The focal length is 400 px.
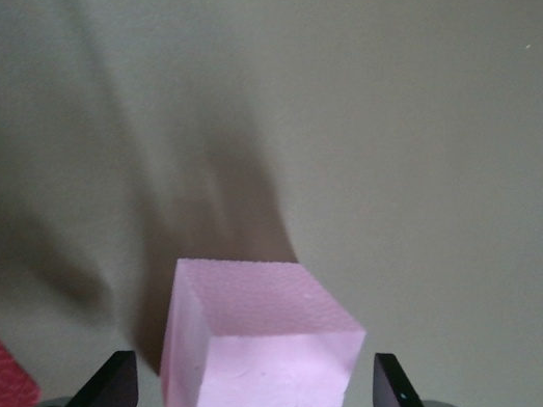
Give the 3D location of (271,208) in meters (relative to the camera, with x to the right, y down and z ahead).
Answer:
(0.000, 0.002, 0.182)

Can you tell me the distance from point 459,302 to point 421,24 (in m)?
0.165

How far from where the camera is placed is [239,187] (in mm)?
173

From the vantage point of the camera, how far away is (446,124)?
204mm

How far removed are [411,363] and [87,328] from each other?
0.192 metres

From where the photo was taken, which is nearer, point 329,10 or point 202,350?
point 202,350

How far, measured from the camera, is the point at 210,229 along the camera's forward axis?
174 mm

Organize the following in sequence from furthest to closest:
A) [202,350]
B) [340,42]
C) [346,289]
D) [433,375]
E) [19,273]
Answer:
[433,375], [346,289], [340,42], [19,273], [202,350]

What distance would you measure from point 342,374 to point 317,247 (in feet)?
0.219

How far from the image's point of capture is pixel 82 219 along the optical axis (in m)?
0.154

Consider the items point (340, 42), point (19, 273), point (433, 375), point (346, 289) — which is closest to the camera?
point (19, 273)

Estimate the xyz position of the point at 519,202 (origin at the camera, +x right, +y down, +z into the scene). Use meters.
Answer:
(0.152, 0.000, 0.241)

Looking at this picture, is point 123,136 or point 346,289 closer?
point 123,136

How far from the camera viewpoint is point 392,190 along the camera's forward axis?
20.4cm

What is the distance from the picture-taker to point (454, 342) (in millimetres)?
258

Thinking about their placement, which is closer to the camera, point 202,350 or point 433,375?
point 202,350

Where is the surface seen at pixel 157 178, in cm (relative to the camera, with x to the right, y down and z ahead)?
(-4.5, -1.0, 16.0)

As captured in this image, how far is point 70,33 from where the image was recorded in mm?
136

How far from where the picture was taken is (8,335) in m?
0.156

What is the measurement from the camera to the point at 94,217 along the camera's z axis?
0.155 metres

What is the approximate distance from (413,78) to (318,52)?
5.2 cm

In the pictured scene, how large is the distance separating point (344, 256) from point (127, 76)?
12.9cm
